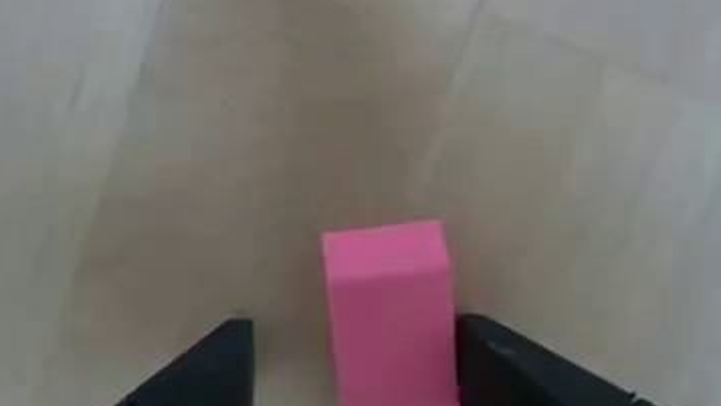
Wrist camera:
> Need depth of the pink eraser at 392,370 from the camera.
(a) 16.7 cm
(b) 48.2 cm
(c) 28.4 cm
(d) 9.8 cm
(d)
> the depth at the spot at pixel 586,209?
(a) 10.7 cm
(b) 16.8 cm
(a)
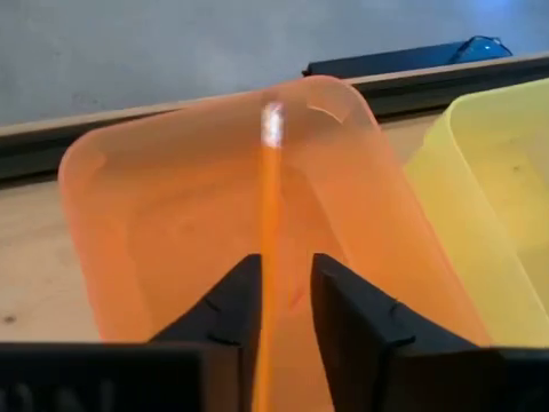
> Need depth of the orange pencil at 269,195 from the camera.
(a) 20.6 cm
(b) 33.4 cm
(a)
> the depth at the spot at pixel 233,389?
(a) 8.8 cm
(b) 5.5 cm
(b)
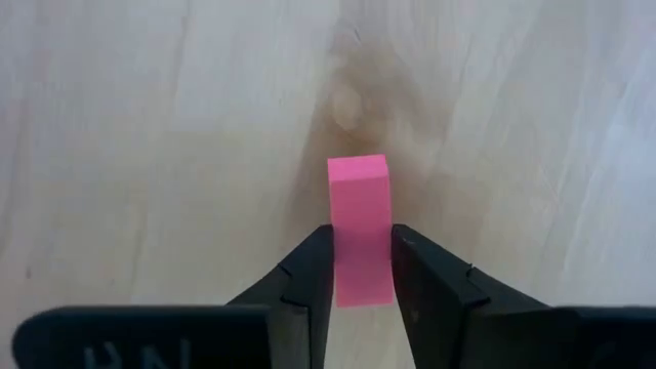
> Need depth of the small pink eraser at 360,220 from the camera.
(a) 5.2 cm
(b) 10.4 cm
(b)
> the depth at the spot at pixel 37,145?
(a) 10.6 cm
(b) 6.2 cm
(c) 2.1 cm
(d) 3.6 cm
(a)
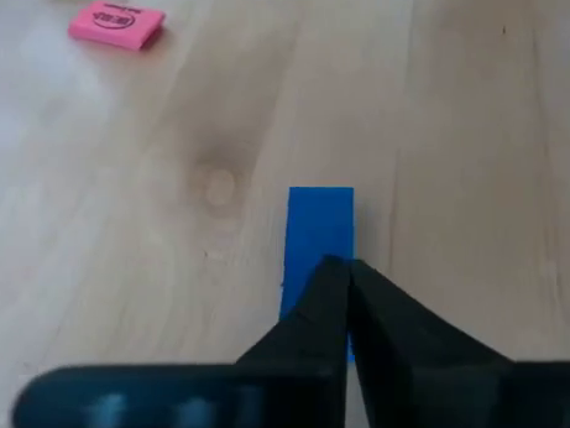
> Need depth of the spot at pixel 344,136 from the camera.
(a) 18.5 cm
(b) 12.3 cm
(b)
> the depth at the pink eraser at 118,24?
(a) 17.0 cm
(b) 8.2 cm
(a)
